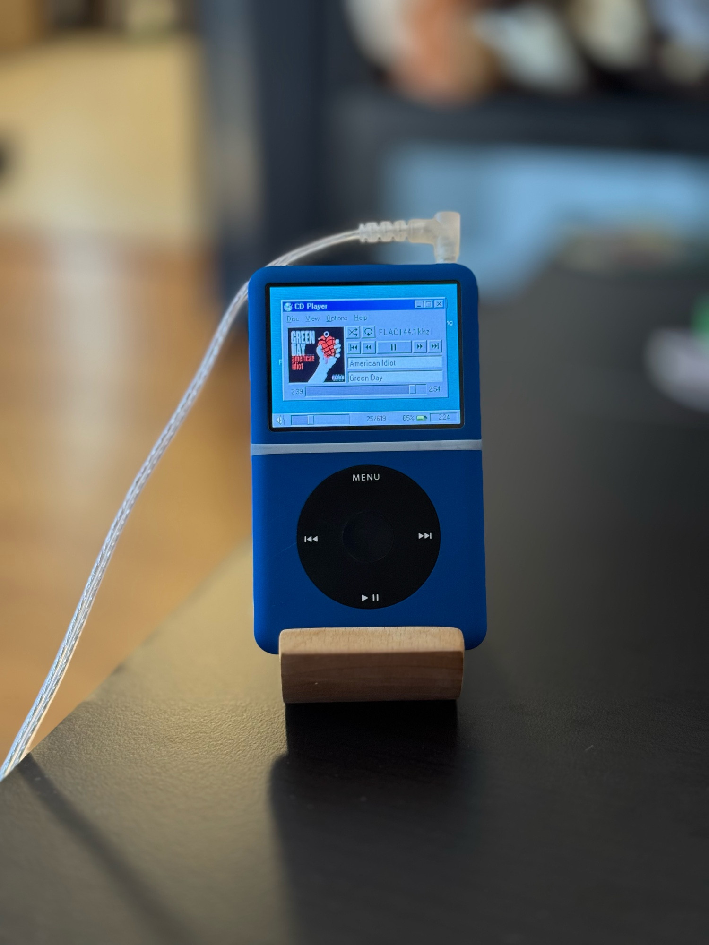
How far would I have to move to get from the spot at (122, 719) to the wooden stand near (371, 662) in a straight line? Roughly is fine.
3 inches
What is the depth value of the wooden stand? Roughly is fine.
15 inches
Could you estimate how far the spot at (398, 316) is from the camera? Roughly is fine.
16 inches
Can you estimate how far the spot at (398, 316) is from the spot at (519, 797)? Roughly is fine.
5 inches
